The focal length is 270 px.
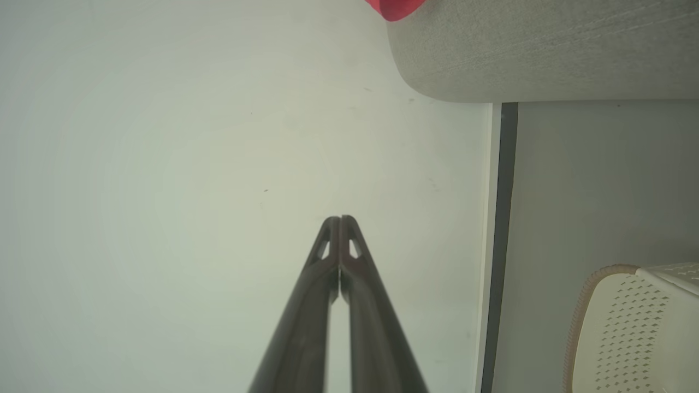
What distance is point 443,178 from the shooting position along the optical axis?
2.026 feet

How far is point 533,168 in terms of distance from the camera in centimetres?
56.8

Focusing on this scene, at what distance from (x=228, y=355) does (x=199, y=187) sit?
46.7 cm

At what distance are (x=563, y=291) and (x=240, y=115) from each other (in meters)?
0.742

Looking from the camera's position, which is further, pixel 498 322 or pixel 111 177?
pixel 498 322

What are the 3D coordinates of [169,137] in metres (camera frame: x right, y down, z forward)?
(-0.352, -0.112, 0.515)

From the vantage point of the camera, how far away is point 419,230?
0.653 metres

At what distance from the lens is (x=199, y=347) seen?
0.678 metres

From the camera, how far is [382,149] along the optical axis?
1.892 ft

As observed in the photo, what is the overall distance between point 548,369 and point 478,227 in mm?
358

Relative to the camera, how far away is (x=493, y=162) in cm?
61.8

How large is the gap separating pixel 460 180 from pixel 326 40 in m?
0.415

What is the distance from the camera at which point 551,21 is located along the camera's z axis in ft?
0.510

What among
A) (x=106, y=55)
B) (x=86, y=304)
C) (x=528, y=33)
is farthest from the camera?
(x=86, y=304)

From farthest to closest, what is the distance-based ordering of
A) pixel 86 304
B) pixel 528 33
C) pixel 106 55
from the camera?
pixel 86 304 > pixel 106 55 > pixel 528 33

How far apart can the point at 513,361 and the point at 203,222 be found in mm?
879

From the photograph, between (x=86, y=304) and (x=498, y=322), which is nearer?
(x=86, y=304)

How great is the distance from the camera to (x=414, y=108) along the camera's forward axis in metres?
0.557

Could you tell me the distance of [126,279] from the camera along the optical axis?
0.589 meters

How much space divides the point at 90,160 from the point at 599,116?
0.913 m

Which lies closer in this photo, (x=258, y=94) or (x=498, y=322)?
(x=258, y=94)

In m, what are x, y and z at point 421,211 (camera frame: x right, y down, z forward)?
(0.172, 0.040, 0.637)

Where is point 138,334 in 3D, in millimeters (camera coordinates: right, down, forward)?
(-520, 345, 636)
